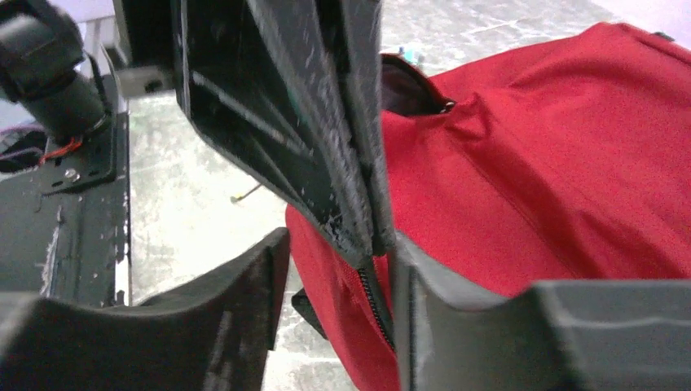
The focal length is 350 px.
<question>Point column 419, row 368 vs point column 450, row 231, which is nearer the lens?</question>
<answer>Point column 419, row 368</answer>
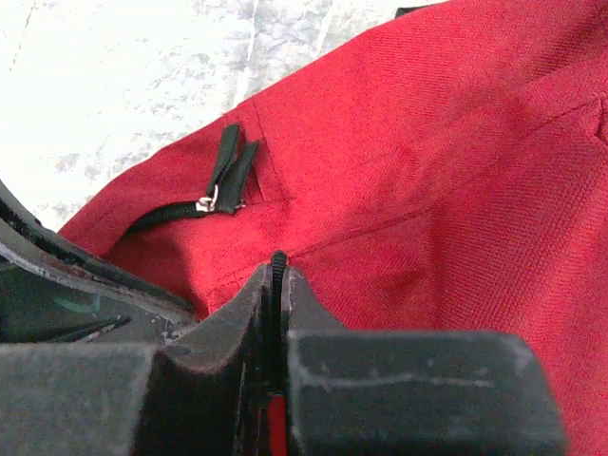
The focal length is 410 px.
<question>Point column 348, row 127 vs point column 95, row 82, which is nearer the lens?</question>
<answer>Point column 348, row 127</answer>
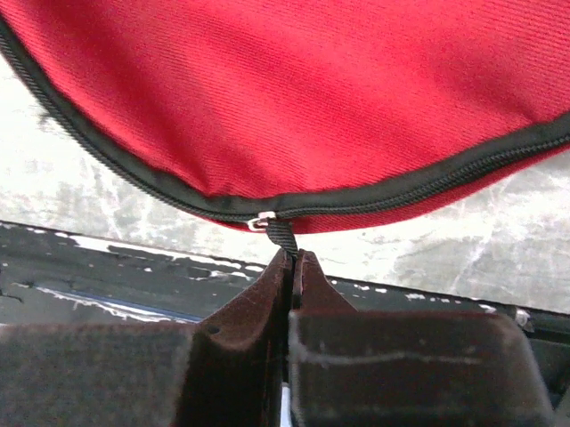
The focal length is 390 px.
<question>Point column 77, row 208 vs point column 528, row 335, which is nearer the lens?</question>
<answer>Point column 528, row 335</answer>
